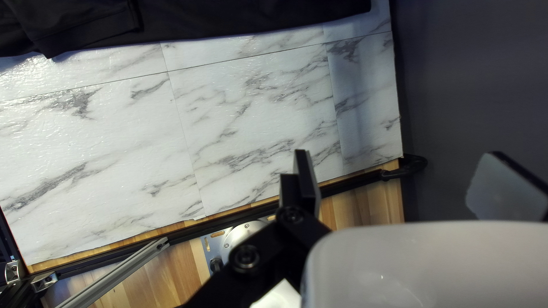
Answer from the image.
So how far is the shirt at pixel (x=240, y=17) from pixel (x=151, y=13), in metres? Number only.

0.147

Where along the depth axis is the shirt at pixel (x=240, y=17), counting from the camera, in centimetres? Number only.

53.0

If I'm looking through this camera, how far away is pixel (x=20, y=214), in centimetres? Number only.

49.2

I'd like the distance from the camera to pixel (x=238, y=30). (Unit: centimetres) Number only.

53.3

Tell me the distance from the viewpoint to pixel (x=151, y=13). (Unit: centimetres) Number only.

48.9

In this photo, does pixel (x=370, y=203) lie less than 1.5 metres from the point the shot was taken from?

Yes

